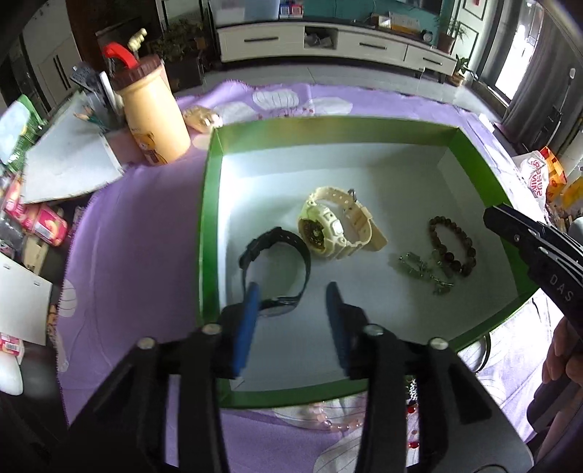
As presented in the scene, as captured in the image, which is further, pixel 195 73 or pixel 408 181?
pixel 195 73

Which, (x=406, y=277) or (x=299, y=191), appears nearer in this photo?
(x=406, y=277)

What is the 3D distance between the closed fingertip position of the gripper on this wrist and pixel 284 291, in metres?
0.05

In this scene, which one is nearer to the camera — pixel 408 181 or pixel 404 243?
pixel 404 243

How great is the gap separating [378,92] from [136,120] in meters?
0.41

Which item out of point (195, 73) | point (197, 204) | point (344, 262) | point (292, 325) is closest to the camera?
point (292, 325)

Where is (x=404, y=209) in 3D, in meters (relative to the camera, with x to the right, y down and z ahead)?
(0.121, -0.023, 0.218)

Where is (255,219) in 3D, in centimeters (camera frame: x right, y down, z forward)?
(-3.4, -1.0, 21.0)

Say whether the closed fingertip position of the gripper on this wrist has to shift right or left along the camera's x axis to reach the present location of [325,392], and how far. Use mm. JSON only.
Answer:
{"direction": "right", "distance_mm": 18}

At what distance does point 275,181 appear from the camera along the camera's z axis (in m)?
0.23

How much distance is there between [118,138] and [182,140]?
9.3 cm

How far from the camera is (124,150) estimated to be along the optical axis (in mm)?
227

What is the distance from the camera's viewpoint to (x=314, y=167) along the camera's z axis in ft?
0.78

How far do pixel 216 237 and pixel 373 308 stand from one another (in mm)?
137

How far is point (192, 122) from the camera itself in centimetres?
27.7

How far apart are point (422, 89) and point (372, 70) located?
1.421 feet

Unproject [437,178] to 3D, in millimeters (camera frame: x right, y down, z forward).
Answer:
(190, -68, 241)

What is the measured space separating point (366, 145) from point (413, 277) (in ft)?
0.46

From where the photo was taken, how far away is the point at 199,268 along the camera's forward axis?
0.373 ft

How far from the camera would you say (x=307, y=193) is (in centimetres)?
22.5

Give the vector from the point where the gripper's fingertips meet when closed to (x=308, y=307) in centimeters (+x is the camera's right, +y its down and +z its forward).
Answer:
(1.4, 2.7, 4.2)

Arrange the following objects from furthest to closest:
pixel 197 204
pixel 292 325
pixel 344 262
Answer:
pixel 197 204 > pixel 344 262 > pixel 292 325

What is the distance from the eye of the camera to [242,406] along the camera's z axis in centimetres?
8.0

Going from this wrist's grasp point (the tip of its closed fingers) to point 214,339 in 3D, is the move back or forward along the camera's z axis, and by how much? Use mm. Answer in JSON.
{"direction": "back", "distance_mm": 60}

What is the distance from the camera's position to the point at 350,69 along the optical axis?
135.0cm

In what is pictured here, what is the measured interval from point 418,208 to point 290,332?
185mm

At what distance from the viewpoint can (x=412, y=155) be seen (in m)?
0.23
